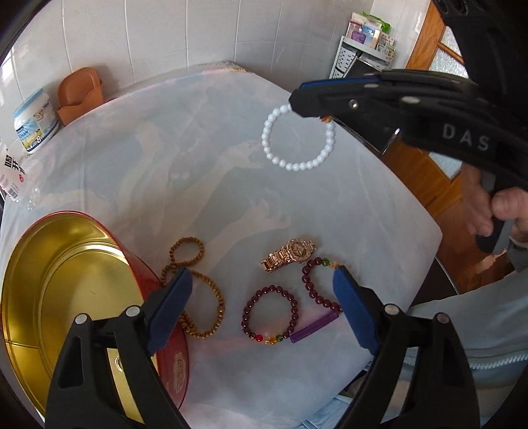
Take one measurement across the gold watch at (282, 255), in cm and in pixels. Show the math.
Physical size ≈ 6.7 cm
Opposite edges: (262, 261), (315, 246)
Size in the image = √((315 − 262)² + (261 − 246)²) = 55 px
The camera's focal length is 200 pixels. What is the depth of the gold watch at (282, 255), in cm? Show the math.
Depth = focal length × physical size ÷ size in the image = 200 × 6.7 ÷ 55 = 24.4 cm
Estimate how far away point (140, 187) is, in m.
0.26
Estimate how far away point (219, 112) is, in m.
0.38
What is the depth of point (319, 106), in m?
0.10
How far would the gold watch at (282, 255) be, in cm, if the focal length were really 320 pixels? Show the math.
Depth = focal length × physical size ÷ size in the image = 320 × 6.7 ÷ 55 = 39.0 cm
